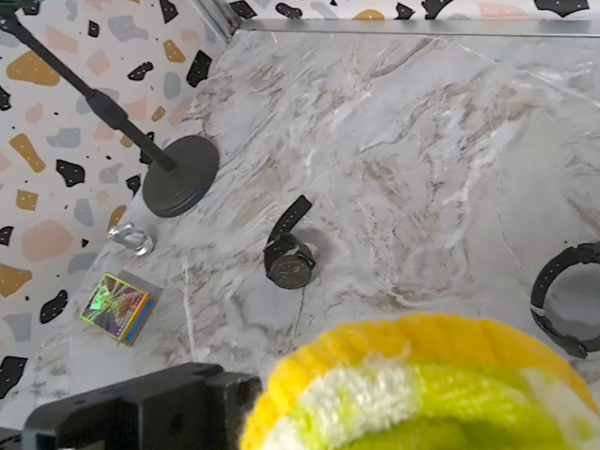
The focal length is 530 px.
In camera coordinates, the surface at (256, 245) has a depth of 61 cm.
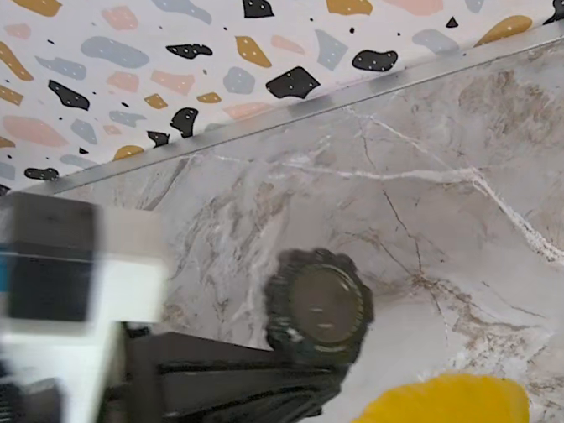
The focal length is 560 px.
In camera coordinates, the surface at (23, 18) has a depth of 69 cm.
